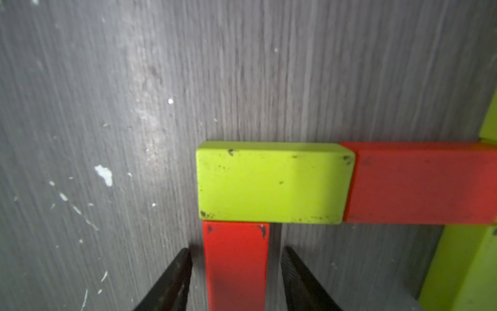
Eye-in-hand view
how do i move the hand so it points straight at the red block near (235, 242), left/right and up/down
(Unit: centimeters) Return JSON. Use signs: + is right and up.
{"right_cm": -0.2, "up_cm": 2.4}
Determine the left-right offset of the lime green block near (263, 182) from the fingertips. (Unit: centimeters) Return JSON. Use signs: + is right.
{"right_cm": 0.8}
